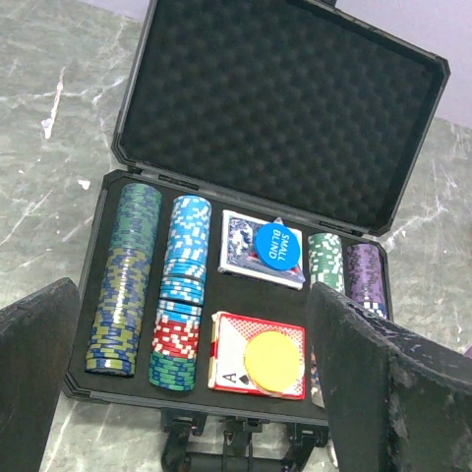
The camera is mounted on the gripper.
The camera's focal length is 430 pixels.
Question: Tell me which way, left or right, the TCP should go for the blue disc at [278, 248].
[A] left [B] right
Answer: [B]

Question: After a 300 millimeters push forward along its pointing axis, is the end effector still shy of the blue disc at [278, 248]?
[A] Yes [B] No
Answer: [B]

